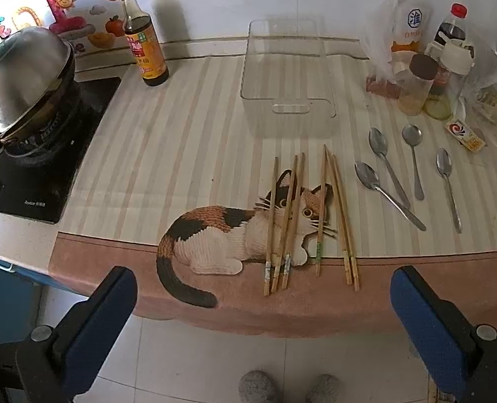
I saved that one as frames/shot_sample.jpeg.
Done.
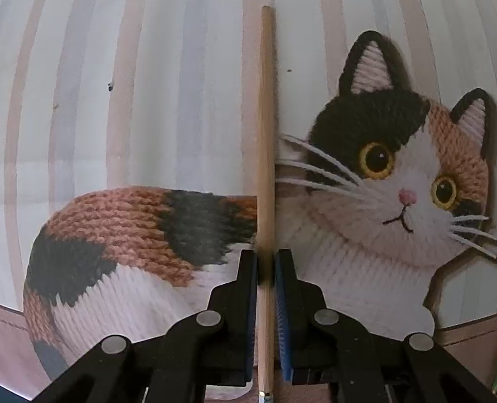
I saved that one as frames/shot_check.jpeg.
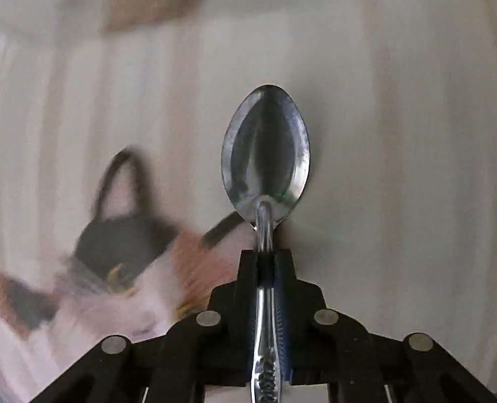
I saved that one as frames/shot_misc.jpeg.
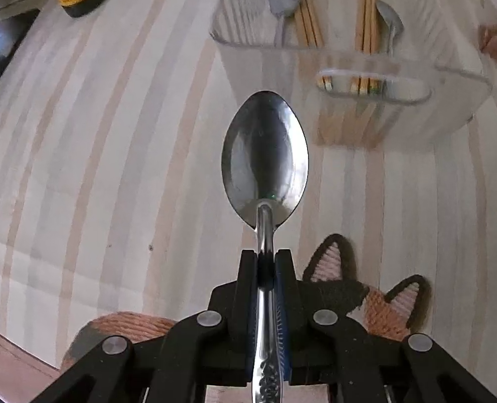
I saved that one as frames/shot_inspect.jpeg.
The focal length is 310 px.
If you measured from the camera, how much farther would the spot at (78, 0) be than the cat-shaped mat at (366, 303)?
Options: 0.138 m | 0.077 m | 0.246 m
0.077 m
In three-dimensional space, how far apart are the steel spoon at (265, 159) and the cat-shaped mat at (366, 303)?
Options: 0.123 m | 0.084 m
0.123 m
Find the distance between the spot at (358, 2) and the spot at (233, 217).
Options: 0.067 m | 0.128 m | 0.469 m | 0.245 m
0.245 m
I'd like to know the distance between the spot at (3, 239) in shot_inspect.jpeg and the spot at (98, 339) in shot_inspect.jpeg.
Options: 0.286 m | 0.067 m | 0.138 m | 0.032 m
0.138 m
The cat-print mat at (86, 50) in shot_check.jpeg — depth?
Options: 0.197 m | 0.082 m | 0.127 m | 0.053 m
0.127 m
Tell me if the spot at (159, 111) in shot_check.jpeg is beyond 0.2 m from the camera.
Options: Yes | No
No
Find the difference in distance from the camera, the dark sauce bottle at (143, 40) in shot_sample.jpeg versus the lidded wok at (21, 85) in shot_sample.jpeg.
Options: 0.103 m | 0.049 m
0.103 m
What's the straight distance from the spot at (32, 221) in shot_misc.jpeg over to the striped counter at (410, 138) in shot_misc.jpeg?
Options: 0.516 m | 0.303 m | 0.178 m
0.178 m
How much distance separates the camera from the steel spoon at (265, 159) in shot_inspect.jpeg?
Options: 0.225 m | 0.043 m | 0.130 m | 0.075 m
0.130 m
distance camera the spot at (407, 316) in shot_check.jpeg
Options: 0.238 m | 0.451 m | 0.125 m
0.125 m
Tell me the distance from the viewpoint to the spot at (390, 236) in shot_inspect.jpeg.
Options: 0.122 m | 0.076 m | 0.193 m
0.193 m
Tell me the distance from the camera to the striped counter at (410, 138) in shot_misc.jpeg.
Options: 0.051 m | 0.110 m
0.110 m
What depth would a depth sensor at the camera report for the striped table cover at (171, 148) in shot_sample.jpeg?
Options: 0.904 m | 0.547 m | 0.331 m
0.547 m
